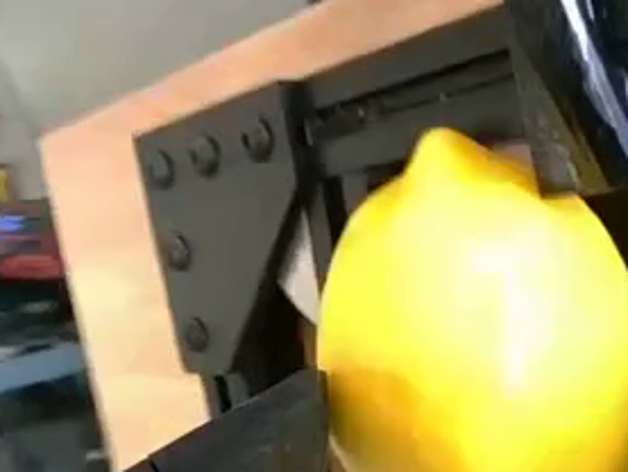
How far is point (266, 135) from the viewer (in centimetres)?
15.5

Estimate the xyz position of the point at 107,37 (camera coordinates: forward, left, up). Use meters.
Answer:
(2.082, 0.523, 0.514)

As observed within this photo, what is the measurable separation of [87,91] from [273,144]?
2.171m

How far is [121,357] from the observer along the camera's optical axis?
278 mm

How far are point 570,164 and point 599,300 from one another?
0.020 meters

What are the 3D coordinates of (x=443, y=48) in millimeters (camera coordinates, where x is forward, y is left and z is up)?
(124, -22, 31)

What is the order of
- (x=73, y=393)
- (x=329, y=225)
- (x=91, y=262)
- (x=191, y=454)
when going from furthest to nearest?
1. (x=73, y=393)
2. (x=91, y=262)
3. (x=329, y=225)
4. (x=191, y=454)

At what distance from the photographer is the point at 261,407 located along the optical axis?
103 millimetres

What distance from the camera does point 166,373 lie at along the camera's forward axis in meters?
0.253

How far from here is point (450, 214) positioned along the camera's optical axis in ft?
0.343

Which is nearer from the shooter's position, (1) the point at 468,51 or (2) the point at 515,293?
(2) the point at 515,293

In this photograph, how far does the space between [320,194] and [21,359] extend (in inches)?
50.15

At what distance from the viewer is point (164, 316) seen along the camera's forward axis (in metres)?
0.248

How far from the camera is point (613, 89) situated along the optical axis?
9.1 centimetres

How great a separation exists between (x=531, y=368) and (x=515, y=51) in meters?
0.045

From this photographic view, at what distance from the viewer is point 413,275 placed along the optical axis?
10.5cm

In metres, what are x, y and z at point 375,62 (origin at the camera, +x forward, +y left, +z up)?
(0.137, -0.012, 0.032)

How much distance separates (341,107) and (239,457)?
7.9 centimetres

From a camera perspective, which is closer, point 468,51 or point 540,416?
point 540,416

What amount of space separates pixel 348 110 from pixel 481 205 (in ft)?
0.162

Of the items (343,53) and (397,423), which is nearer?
(397,423)

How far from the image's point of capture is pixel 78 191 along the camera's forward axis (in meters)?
0.282

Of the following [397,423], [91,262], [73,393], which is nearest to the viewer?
[397,423]
